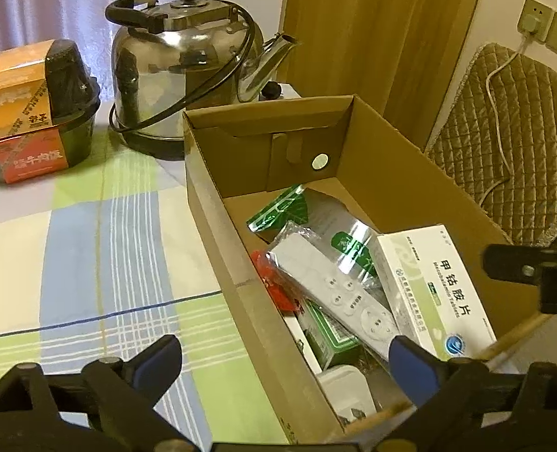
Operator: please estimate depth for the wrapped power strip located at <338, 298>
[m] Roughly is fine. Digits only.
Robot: 0.30
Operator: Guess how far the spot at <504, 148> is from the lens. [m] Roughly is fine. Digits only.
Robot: 0.71
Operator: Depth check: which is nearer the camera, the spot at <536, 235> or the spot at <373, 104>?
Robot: spot at <536, 235>
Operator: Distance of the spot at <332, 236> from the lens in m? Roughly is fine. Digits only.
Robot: 0.37
